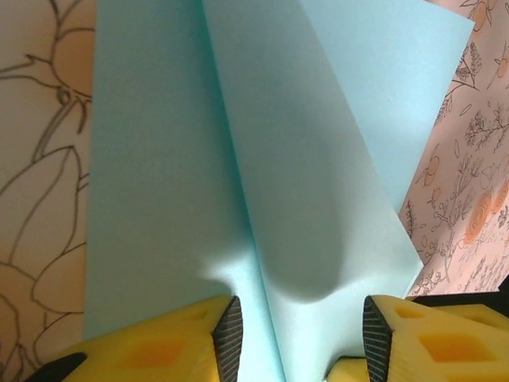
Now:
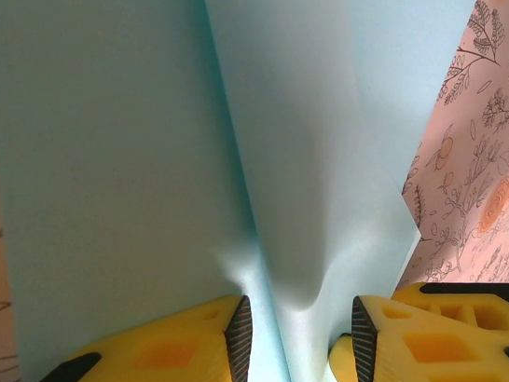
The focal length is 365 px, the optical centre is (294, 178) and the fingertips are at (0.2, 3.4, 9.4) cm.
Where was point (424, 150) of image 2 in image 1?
[418, 170]
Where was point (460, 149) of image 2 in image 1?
[445, 166]
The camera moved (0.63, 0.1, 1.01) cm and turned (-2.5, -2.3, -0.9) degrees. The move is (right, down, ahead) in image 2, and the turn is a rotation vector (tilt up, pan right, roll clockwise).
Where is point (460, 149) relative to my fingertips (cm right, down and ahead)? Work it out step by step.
In image 1: (445, 166)
Lens distortion: small
Corrected for the turn = (445, 166) rotated by (2.5, 2.3, 0.9) degrees = (463, 152)
Disparity in x = 463 - 460 = 3 px, too small to triangulate
Depth ~ 15.3 cm
Right of the camera = (x - centre x) * depth / focal length = (460 - 294) * 15.3 / 365 = 7.0 cm
Down from the camera = (y - centre y) * depth / focal length = (149 - 178) * 15.3 / 365 = -1.2 cm
From the fingertips = (right, down, depth) - fingertips = (7.0, -1.2, 15.3) - (0.2, 3.4, 9.4) = (6.8, -4.6, 5.9) cm
If I closed now, would that point be between the fingertips? no
